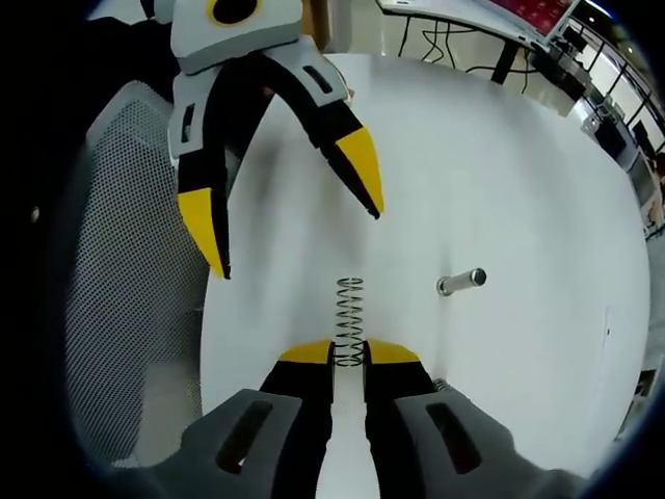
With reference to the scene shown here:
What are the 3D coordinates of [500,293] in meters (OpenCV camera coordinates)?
(0.152, 0.047, 0.169)

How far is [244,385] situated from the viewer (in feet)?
0.511

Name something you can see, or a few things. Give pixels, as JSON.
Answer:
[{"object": "spring", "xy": [349, 308]}]

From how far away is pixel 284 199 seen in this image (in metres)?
0.208

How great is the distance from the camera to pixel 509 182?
0.672 ft

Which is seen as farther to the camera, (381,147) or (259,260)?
(381,147)

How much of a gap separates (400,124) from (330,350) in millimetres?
252

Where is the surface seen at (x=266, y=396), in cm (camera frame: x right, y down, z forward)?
(-2.3, 4.7, 5.3)

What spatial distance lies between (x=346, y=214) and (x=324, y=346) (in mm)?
127

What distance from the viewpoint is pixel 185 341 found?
0.188 metres

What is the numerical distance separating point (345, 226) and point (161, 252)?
0.192 m

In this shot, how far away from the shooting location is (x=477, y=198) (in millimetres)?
199

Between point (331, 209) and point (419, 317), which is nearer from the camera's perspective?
point (419, 317)

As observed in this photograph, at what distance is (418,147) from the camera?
221 mm

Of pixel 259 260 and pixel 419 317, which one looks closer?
pixel 419 317

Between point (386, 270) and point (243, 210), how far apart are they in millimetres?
150

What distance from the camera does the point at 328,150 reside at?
4.37 inches

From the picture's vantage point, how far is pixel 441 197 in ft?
0.660
